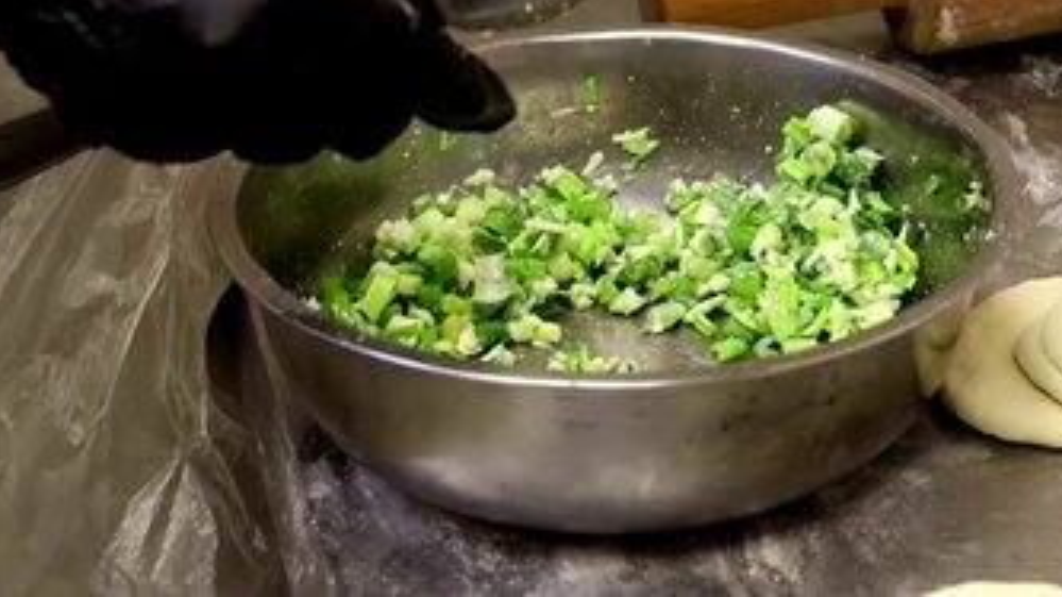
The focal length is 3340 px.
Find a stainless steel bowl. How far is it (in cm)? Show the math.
Location: (680, 394)
Endpoints: (266, 336), (993, 247)
Span in the image = sqrt((993 - 266)^2 + (336 - 247)^2) = 732 px
Physical span: about 21.9 cm
Depth = focal length * physical span / span in the image = 3340 * 21.9 / 732 = 99.9 cm
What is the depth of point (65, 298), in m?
1.053
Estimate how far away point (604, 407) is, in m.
0.965
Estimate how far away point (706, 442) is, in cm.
98.0
